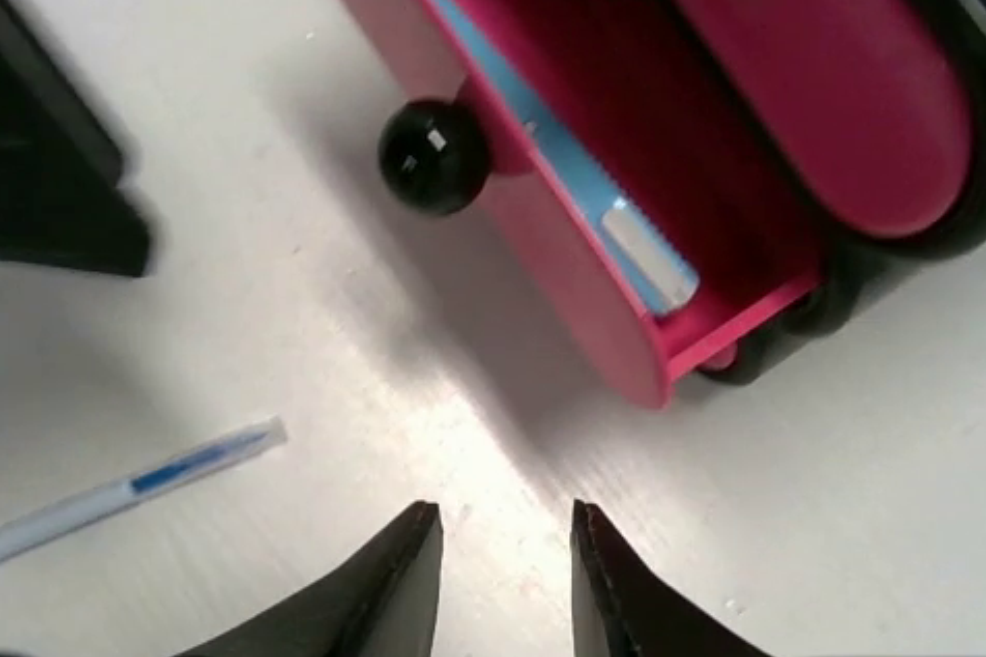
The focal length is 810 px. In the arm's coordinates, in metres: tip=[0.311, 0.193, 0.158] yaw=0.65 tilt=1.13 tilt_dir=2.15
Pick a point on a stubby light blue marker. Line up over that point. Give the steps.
Stubby light blue marker: pixel (659, 276)
Spot straight below the gripper: (460, 573)
Offset right in the picture: about 0.047 m
Offset up in the picture: about 0.077 m
Picture right, in the arm's axes = (cos(yaw), sin(yaw)) = (cos(0.65), sin(0.65)) = (0.796, 0.605)
Picture up, in the arm's axes = (-sin(yaw), cos(yaw)) = (-0.605, 0.796)
Move = offset right * picture right + offset up * picture up = 0.047 * (0.796, 0.605) + 0.077 * (-0.605, 0.796) = (-0.009, 0.090) m
Target = tip + move = (0.311, 0.193) + (-0.009, 0.090) = (0.302, 0.283) m
Length of the move = sqrt((-0.009)^2 + 0.090^2) = 0.090 m
Already lined up (within 0.02 m)? 0.090 >= 0.02, so no
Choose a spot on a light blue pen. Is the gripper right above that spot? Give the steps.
Light blue pen: pixel (52, 523)
Spot straight below the gripper: (460, 573)
Offset right in the picture: about -0.136 m
Offset up in the picture: about 0.013 m
Picture right, in the arm's axes = (cos(yaw), sin(yaw)) = (cos(0.65), sin(0.65)) = (0.796, 0.605)
Picture up, in the arm's axes = (-sin(yaw), cos(yaw)) = (-0.605, 0.796)
Move = offset right * picture right + offset up * picture up = -0.136 * (0.796, 0.605) + 0.013 * (-0.605, 0.796) = (-0.116, -0.072) m
Target = tip + move = (0.311, 0.193) + (-0.116, -0.072) = (0.195, 0.121) m
Length of the move = sqrt((-0.116)^2 + (-0.072)^2) = 0.137 m
Lined up (within 0.02 m)? 0.137 >= 0.02, so no
